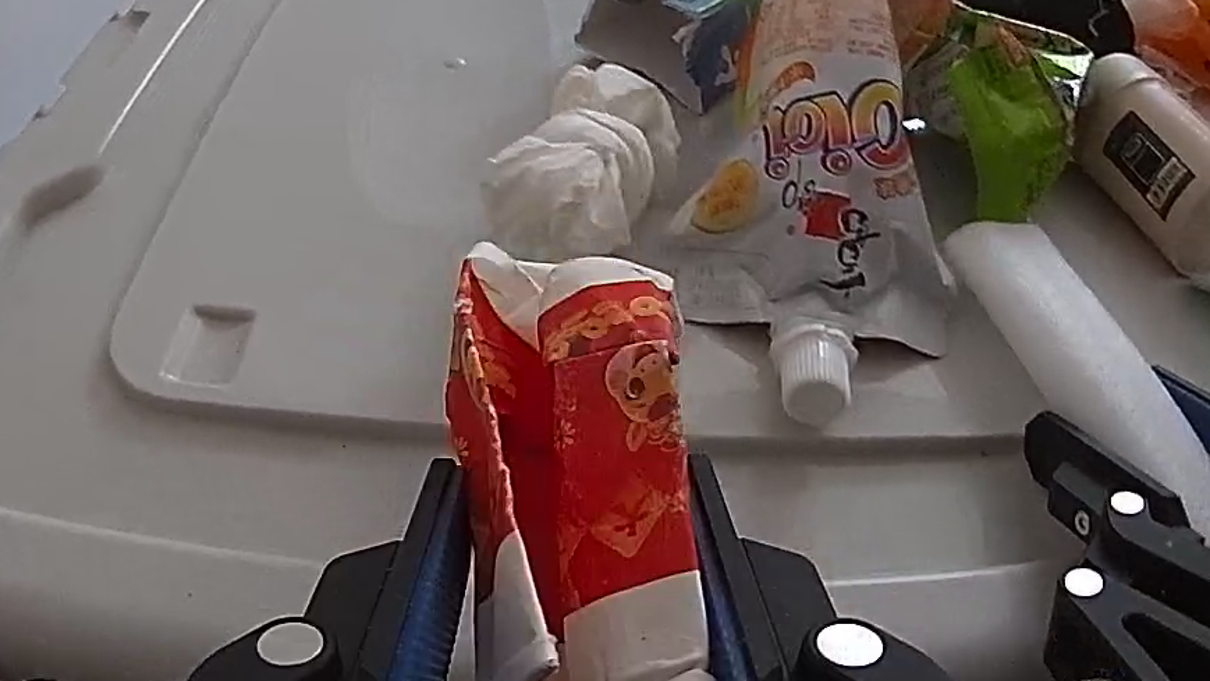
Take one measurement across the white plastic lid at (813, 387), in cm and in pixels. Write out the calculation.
True span ≈ 2.4 cm
Opposite edges: (813, 322), (813, 425)
Span in the image = 425 - 322 = 103 px
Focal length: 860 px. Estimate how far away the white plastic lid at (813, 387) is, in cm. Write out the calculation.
Depth = focal length × true span / span in the image = 860 × 2.4 / 103 = 20.0 cm
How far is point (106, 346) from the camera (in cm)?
19.6
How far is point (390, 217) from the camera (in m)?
0.235
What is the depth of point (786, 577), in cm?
9.2
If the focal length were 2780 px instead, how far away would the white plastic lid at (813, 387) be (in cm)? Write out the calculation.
Depth = focal length × true span / span in the image = 2780 × 2.4 / 103 = 64.8 cm
